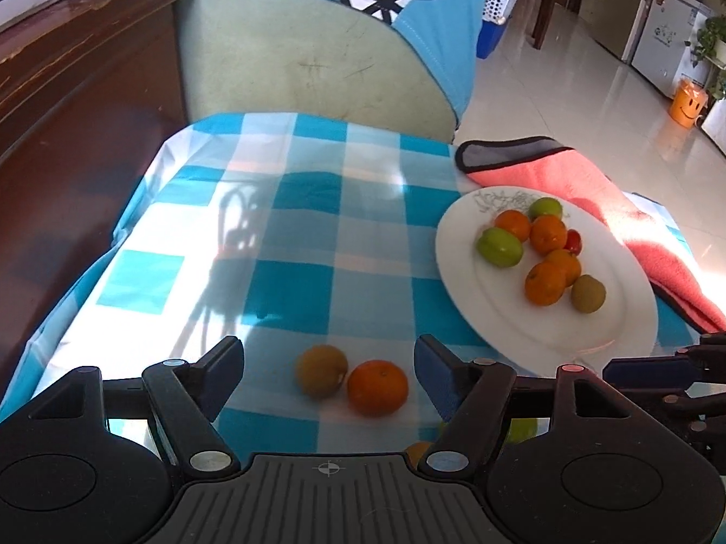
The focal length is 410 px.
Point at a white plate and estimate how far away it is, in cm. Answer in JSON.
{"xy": [541, 340], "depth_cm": 24.7}
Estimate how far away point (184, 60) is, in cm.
39.3
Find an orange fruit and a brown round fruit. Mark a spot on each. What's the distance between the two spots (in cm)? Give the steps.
Orange fruit: pixel (376, 384), depth ≈ 20.4 cm
Brown round fruit: pixel (322, 369), depth ≈ 21.2 cm
Difference in the image plane ≈ 2.9 cm
Depth difference = 21.2 - 20.4 = 0.8 cm
Straight-line distance = sqrt(difference in the image plane^2 + depth difference^2) = sqrt(2.9^2 + 0.8^2) = 3.0 cm
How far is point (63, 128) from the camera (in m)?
0.216
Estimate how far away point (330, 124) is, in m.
0.420
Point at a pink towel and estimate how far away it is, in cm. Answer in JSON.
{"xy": [541, 164], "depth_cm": 37.4}
